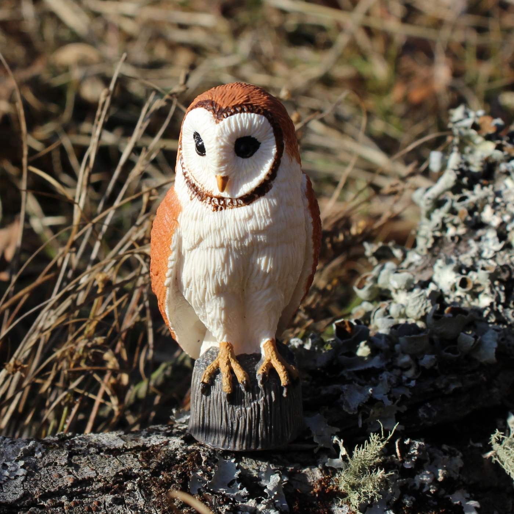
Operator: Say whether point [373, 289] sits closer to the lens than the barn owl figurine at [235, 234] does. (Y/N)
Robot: N
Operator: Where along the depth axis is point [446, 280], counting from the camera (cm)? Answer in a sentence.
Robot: That's 24.2 cm.
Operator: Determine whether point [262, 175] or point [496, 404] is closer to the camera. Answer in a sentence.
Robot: That would be point [262, 175].
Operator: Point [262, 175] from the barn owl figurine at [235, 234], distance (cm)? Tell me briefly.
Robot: roughly 1.6 cm
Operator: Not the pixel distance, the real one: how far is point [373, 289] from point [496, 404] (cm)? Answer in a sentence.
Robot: My estimate is 5.3 cm.
